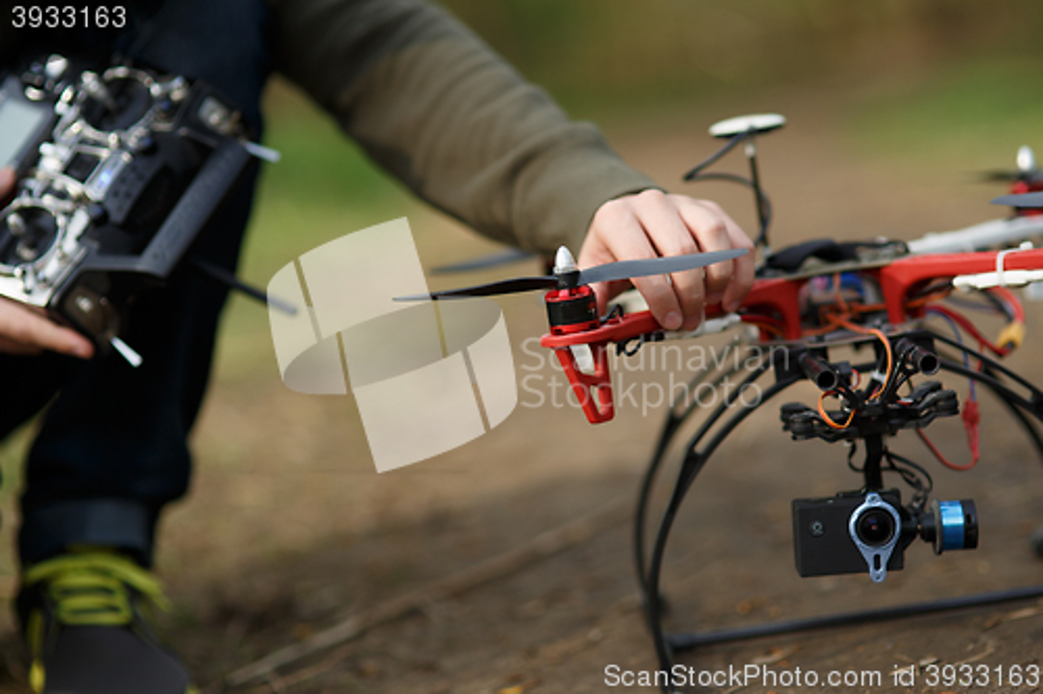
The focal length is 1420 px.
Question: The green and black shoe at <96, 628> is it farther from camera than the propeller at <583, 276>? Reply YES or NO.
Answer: YES.

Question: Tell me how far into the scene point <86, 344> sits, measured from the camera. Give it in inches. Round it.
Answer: 41 in from the camera.

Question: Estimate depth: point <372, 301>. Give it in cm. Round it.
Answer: 94 cm from the camera.

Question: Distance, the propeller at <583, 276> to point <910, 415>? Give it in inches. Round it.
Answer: About 9 in.

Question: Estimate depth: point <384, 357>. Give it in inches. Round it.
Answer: I'd say 37 in.

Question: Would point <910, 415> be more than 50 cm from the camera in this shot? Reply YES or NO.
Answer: YES.

